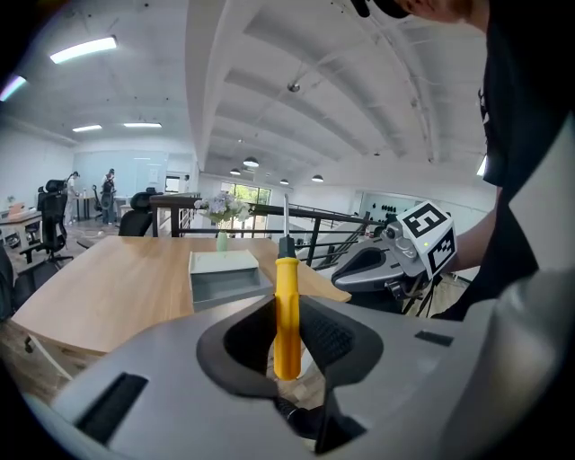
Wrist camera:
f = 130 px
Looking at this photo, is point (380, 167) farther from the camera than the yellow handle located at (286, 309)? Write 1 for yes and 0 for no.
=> 1
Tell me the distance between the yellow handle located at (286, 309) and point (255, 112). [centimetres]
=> 465 centimetres
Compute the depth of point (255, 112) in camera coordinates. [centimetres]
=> 310 centimetres
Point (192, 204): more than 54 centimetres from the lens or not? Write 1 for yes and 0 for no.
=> 1
